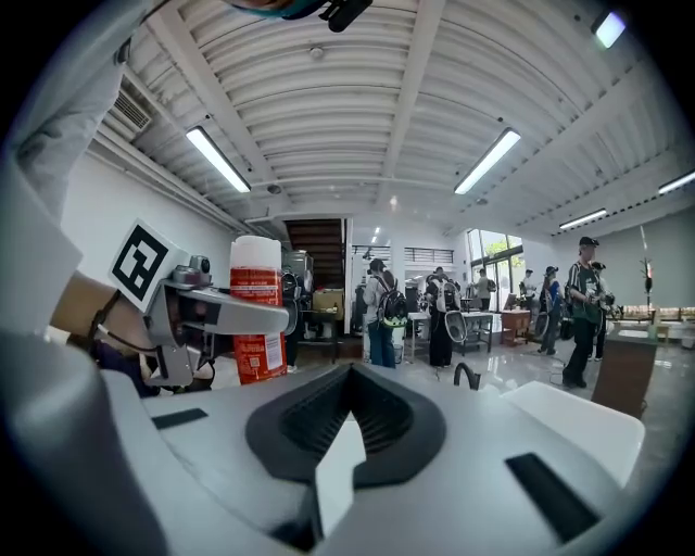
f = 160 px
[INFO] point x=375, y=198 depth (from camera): 2.94 m.
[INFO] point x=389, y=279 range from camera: 2.05 m.
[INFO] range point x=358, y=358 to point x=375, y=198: 3.08 m.
